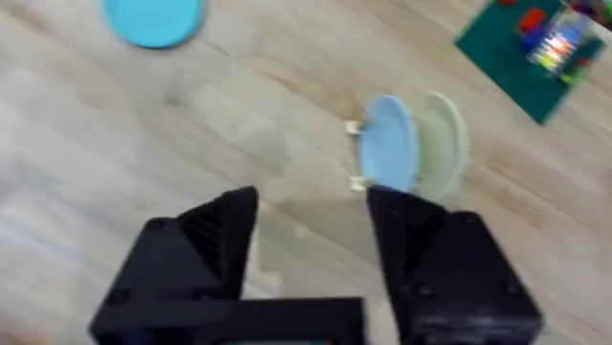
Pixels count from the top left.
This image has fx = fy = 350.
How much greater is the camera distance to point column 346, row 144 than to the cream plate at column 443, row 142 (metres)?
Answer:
0.072
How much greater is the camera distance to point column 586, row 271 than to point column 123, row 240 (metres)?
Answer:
0.063
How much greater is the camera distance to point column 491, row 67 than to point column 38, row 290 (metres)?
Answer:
0.084
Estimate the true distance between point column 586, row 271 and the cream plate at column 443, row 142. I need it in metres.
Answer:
0.294
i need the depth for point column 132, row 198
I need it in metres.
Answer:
0.402
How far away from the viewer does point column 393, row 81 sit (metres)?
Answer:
0.452
